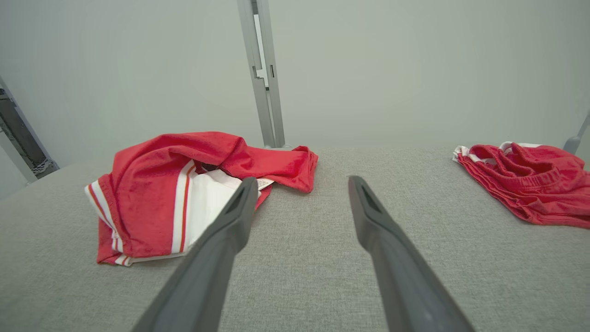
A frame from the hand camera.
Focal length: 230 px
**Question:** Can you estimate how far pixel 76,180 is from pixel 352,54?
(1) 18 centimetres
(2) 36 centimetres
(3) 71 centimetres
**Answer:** (3)

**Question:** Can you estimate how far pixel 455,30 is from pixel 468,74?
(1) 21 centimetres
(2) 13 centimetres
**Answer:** (2)

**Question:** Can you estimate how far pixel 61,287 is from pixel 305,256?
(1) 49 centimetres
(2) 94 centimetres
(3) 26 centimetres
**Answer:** (3)

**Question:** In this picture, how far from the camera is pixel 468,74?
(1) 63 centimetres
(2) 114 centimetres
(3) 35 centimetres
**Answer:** (1)

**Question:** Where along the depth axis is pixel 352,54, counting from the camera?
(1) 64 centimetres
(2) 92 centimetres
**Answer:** (1)

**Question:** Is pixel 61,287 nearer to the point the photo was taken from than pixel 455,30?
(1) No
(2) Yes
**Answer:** (2)

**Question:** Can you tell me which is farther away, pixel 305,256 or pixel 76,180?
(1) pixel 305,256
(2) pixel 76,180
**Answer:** (2)

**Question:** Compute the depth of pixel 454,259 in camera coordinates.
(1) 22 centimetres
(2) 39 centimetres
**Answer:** (1)

